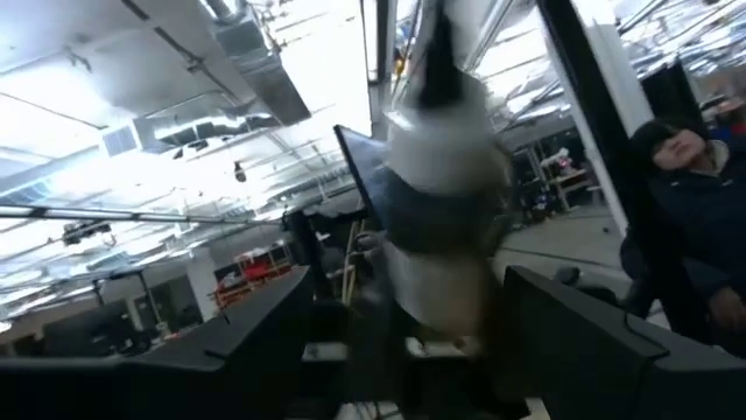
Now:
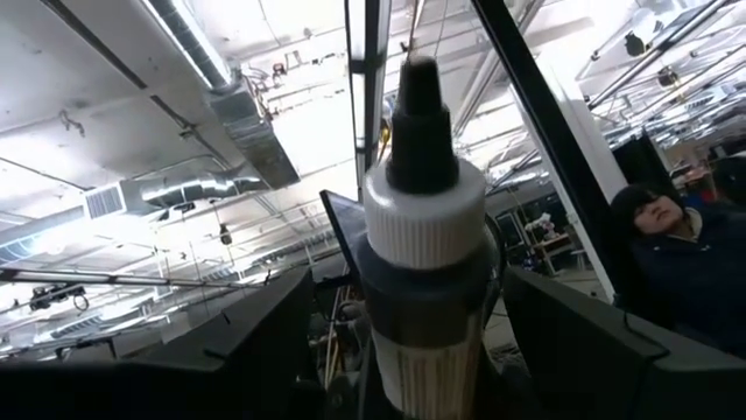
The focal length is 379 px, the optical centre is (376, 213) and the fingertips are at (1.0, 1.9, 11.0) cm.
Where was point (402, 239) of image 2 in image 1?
[424, 164]
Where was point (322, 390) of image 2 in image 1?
[342, 306]
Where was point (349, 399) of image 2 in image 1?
[368, 316]
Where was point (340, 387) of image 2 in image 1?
[359, 307]
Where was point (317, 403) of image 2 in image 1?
[338, 320]
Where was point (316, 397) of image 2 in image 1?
[337, 315]
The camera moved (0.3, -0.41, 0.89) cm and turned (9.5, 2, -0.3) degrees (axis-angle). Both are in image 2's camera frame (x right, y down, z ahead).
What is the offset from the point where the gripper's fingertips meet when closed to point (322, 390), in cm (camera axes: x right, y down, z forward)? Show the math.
In image 1: (342, 306)
Lens distortion: small
Corrected for the turn = (342, 306) rotated by (-9.5, -2, 0.3) degrees = (326, 376)
Shift in y = 376 - 390 = -14 px
Pixels from centre = 376 - 213 = 163 px
Depth = (focal length × move down - pixels from centre × move ahead) / shift = (379 × (-0.41) - 163 × 0.89) / (-14) = (-155.39 - 145.07) / (-14) = -300.46 / (-14) = 21.5 cm
Right of the camera = (x - centre x) × depth / focal length = (322 - 376) × 21.5 / 379 = -3.1 cm
Down from the camera = (y - centre y) × depth / focal length = (390 - 213) × 21.5 / 379 = 10.0 cm
From the fingertips = (right, down, depth) - fingertips = (-3.1, 10.0, 21.5) - (1.0, 1.9, 11.0) = (-4.1, 8.1, 10.5) cm
Would closing now pinch that exact spot? no
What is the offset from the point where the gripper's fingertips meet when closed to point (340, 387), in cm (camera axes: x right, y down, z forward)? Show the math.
In image 1: (359, 307)
Lens distortion: small, but the point shifts too little to triangulate reliably
Depth by eye ≈ 18.5 cm
Right of the camera = (x - centre x) × depth / focal length = (340 - 376) × 18.5 / 379 = -1.8 cm
Down from the camera = (y - centre y) × depth / focal length = (387 - 213) × 18.5 / 379 = 8.5 cm
From the fingertips = (right, down, depth) - fingertips = (-1.8, 8.5, 18.5) - (1.0, 1.9, 11.0) = (-2.8, 6.6, 7.5) cm
Would closing now pinch that exact spot? no
